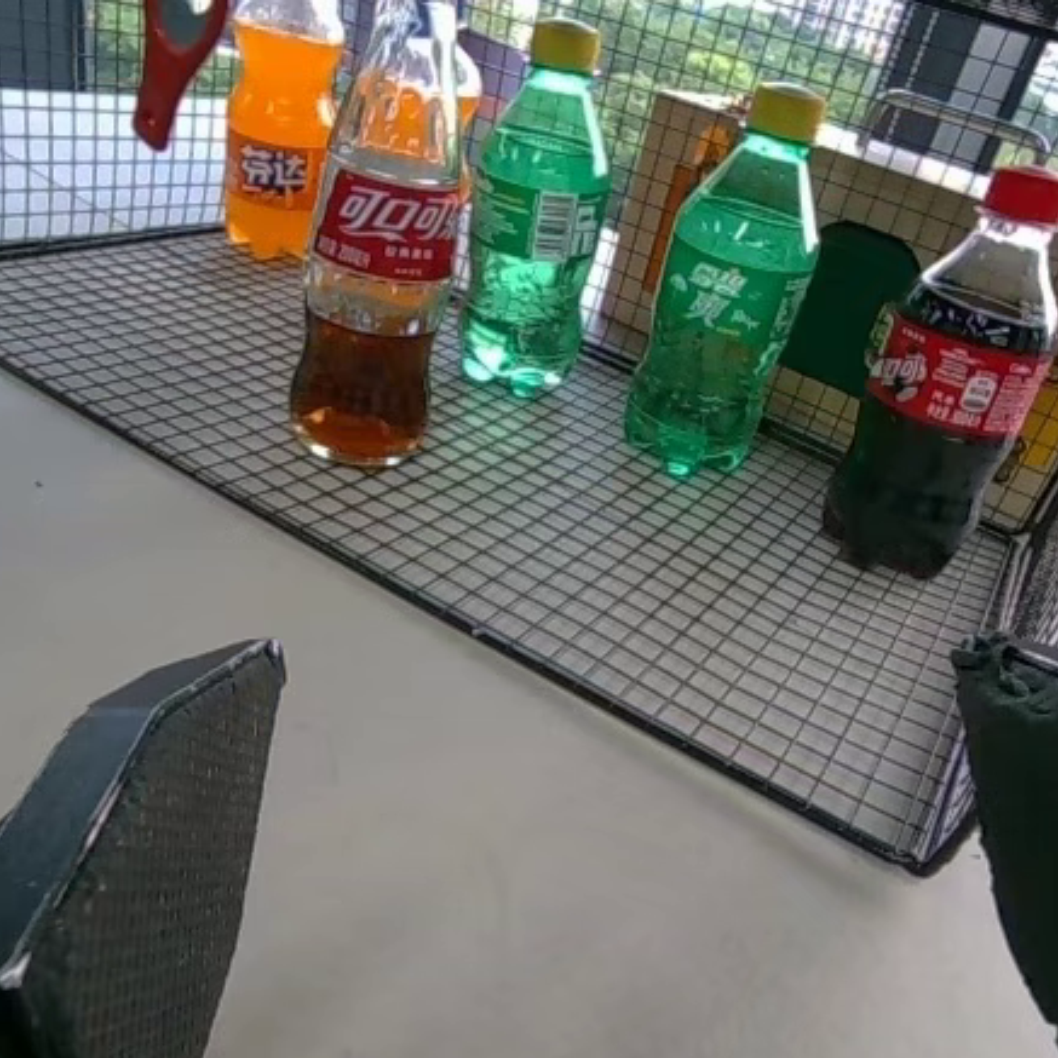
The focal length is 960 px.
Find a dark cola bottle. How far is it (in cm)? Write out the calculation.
Location: (940, 391)
Edges: (864, 565), (1044, 168)
Apparent size = √((1044 - 864)² + (565 - 168)²) = 436 px
Physical size ≈ 15.8 cm
Depth = focal length × physical size / apparent size = 960 × 15.8 / 436 = 34.8 cm
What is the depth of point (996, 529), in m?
0.44
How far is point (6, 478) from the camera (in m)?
0.31
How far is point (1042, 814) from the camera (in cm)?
8.2
